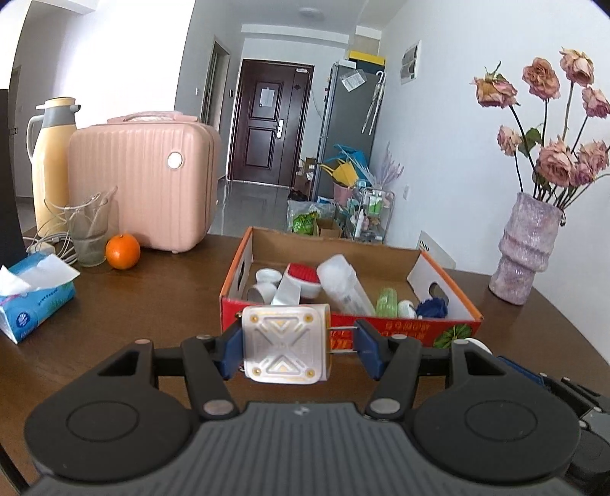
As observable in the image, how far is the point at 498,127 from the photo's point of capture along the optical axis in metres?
0.861

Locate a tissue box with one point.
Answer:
(34, 301)

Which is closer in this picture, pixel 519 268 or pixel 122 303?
pixel 122 303

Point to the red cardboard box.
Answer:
[411,330]

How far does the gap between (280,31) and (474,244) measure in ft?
13.865

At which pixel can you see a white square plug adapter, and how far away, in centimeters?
(286, 343), 12.7 centimeters

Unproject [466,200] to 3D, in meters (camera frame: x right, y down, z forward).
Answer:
(0.731, -0.242, 1.109)

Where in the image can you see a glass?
[89, 233]

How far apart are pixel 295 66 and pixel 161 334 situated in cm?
468.6

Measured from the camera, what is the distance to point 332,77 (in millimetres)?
2512

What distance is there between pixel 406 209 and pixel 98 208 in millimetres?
1732

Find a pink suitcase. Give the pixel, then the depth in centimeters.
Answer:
[145,183], 42.0 centimeters

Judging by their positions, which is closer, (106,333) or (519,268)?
(106,333)

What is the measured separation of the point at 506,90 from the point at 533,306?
1.668 ft

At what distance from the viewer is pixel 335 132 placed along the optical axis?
2.774 meters

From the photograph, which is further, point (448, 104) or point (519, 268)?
point (448, 104)

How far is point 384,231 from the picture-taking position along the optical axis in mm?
2068

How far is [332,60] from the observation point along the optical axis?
376.1 cm

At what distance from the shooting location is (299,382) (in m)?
0.125

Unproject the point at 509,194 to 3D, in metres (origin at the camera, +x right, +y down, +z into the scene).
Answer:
(0.749, -0.219, 0.820)

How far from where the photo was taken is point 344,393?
27.4 centimetres

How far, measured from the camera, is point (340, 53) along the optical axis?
3.685m

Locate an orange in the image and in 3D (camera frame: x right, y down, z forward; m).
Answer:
[123, 252], at (-0.289, -0.003, 0.395)
